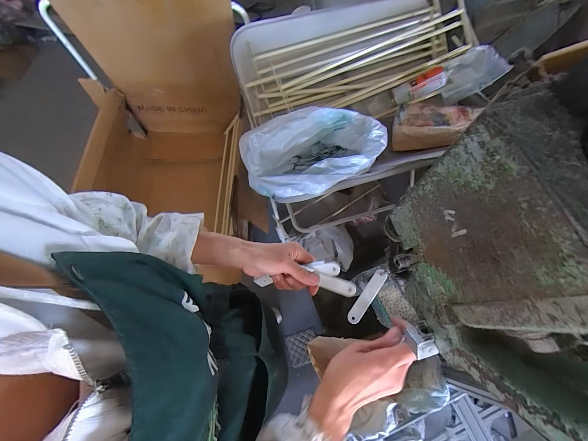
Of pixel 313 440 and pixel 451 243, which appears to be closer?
pixel 451 243

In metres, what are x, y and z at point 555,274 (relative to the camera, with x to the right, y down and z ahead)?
(0.105, 0.022, 0.103)

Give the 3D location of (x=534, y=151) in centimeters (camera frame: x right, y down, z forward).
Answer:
(9.4, -2.7, 10.0)

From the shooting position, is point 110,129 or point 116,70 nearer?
point 116,70

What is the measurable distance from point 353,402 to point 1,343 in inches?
11.79

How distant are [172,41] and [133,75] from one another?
28.8 centimetres

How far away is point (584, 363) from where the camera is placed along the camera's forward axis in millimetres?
135

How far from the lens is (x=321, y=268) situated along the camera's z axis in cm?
36.5

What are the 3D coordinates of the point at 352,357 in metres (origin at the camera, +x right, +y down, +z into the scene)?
(0.067, 0.159, 0.295)

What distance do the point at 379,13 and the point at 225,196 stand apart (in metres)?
1.147

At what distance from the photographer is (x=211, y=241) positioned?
0.375 m

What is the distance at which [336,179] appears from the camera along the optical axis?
59.9cm

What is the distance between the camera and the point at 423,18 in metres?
0.886

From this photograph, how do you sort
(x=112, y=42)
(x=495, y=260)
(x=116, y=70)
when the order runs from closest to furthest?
(x=495, y=260), (x=112, y=42), (x=116, y=70)

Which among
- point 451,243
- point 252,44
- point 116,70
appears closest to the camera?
point 451,243

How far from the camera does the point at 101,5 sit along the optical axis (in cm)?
92.0

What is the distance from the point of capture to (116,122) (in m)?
1.394

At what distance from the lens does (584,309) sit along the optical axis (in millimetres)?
97

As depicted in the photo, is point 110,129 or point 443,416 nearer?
point 443,416

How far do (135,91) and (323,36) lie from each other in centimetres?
97.3

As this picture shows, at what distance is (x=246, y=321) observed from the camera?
0.506m

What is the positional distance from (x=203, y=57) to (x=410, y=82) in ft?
2.897

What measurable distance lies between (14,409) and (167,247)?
228mm
